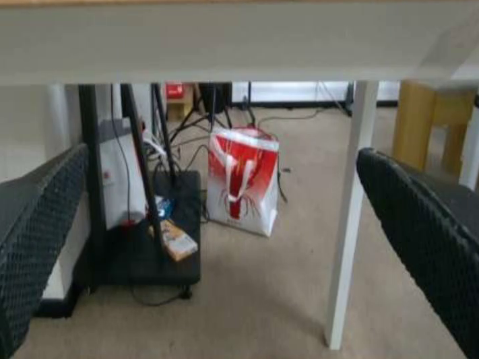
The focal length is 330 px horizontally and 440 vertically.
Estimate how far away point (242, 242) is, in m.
1.34
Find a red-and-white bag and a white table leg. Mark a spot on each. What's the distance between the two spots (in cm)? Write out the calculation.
Red-and-white bag: pixel (242, 157), depth ≈ 133.2 cm
White table leg: pixel (366, 93), depth ≈ 73.5 cm
Difference in the image plane ≈ 23.0 cm
Depth difference = 133.2 - 73.5 = 59.7 cm
Total distance = √(difference in the image plane² + depth difference²) = √(23.0² + 59.7²) = 64.0 cm
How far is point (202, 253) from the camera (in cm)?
127.6
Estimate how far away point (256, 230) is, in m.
1.38
